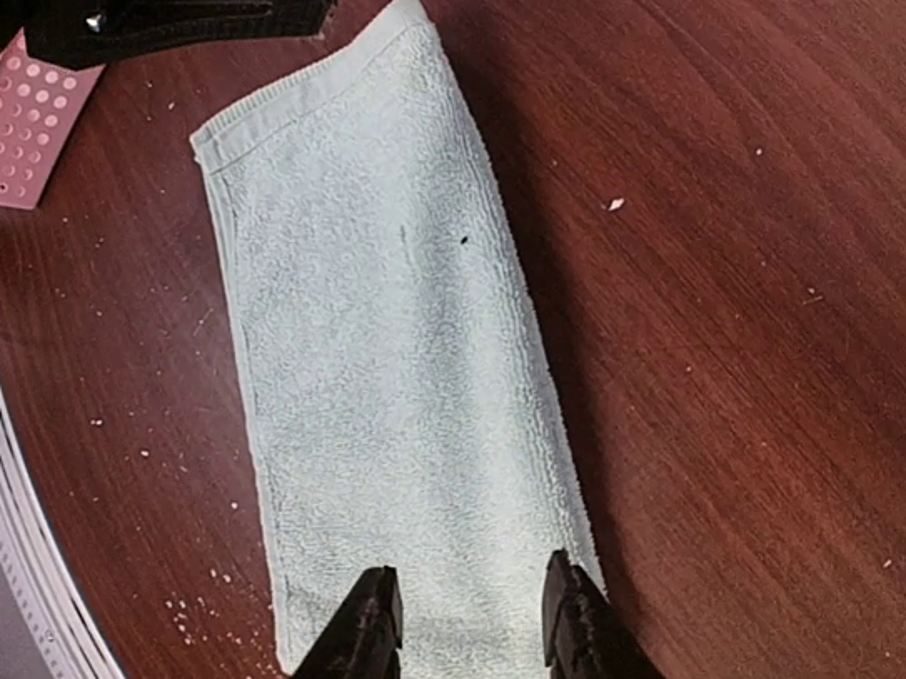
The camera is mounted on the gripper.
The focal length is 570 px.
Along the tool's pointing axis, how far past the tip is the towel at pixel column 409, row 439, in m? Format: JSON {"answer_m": 0.093}
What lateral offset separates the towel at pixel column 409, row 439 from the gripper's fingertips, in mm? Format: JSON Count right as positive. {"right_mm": -21}
